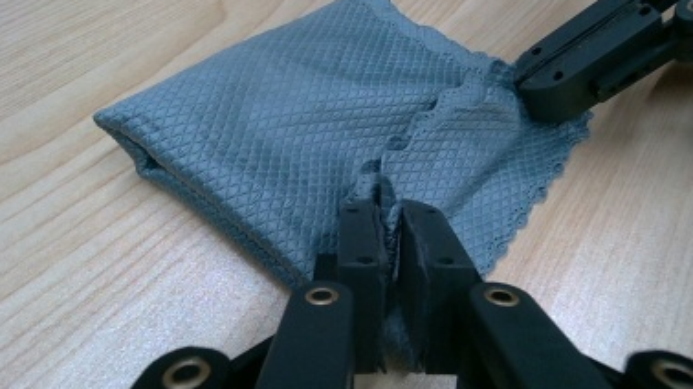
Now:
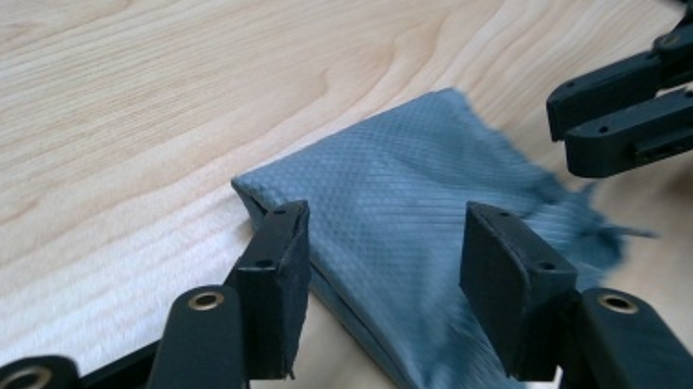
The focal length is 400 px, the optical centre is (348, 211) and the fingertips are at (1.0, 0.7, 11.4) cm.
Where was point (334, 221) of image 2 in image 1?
[219, 140]
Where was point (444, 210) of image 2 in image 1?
[363, 111]
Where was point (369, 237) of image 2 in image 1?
[267, 154]
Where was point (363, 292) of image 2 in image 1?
[260, 215]
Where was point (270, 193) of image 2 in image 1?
[135, 122]
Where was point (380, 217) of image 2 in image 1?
[281, 130]
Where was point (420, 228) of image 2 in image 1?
[335, 136]
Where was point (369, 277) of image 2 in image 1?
[267, 199]
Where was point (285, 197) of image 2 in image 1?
[152, 123]
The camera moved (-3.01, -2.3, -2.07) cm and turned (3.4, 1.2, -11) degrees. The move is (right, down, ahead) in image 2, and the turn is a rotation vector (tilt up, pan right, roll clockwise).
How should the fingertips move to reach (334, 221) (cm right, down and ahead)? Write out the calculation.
In image 1: (219, 140)
Lens distortion: small
Corrected for the turn = (219, 140) rotated by (-3.4, -1.2, 11) degrees = (225, 140)
Disparity in x = 225 - 334 = -109 px
Pixels from centre = 225 - 348 = -123 px
Depth = (focal length * move right - pixels from centre * move ahead) / disparity = (400 * (-3.01) - (-123) * (-2.07)) / (-109) = (-1204 - 254.61) / (-109) = -1458.61 / (-109) = 13.4 cm
Right of the camera = (x - centre x) * depth / focal length = (334 - 348) * 13.4 / 400 = -0.5 cm
Down from the camera = (y - centre y) * depth / focal length = (221 - 211) * 13.4 / 400 = 0.3 cm
Offset = (right, down, depth) - fingertips = (-0.5, 0.3, 13.4) - (1.0, 0.7, 11.4) = (-1.5, -0.4, 2.0) cm
Between the fingers? no
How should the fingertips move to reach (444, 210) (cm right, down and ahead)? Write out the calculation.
In image 1: (363, 111)
Lens distortion: small
Corrected for the turn = (363, 111) rotated by (-3.4, -1.2, 11) degrees = (371, 140)
Disparity in x = 371 - 444 = -73 px
Pixels from centre = 371 - 348 = 23 px
Depth = (focal length * move right - pixels from centre * move ahead) / disparity = (400 * (-3.01) - 23 * (-2.07)) / (-73) = (-1204 - (-47.61)) / (-73) = -1156.39 / (-73) = 15.8 cm
Right of the camera = (x - centre x) * depth / focal length = (444 - 348) * 15.8 / 400 = 3.8 cm
Down from the camera = (y - centre y) * depth / focal length = (210 - 211) * 15.8 / 400 = 0.0 cm
Offset = (right, down, depth) - fingertips = (3.8, 0.0, 15.8) - (1.0, 0.7, 11.4) = (2.8, -0.7, 4.4) cm
Between the fingers? no
